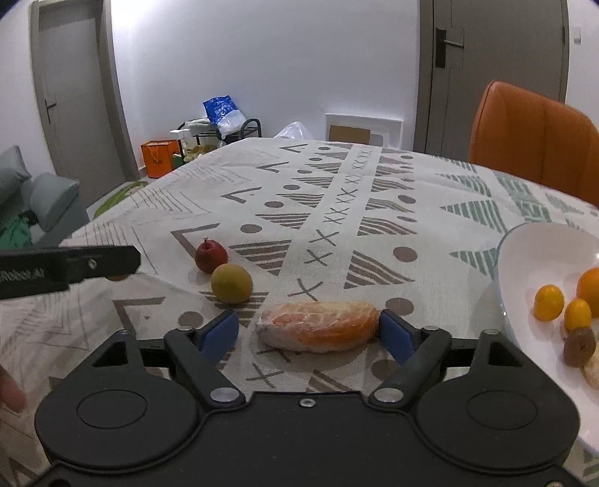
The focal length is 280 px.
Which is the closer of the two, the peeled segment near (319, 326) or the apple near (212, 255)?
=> the peeled segment
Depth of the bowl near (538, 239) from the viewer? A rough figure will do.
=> 16 cm
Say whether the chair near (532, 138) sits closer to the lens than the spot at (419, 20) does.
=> yes
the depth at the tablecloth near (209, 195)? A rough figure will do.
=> 30 cm
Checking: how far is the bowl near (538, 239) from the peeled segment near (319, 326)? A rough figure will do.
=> 18 cm
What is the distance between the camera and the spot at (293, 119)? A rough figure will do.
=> 164 cm
